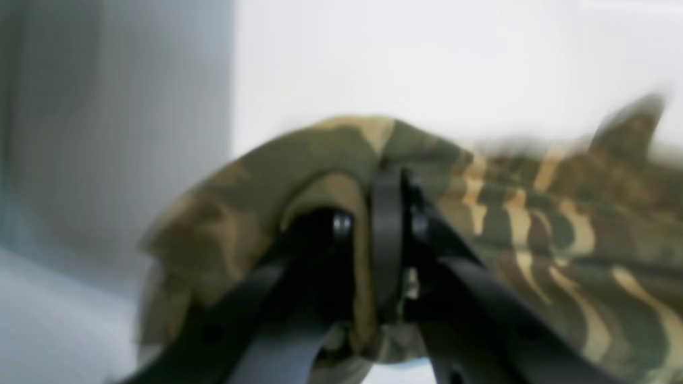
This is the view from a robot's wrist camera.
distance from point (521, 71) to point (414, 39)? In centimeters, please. About 11cm
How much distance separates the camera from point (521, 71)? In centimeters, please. About 34cm
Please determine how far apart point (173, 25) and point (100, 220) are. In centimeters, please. About 18cm
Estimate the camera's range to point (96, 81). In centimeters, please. About 34cm
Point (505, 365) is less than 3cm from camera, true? No
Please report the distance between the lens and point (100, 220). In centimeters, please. About 32cm
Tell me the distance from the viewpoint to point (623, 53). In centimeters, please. About 34cm
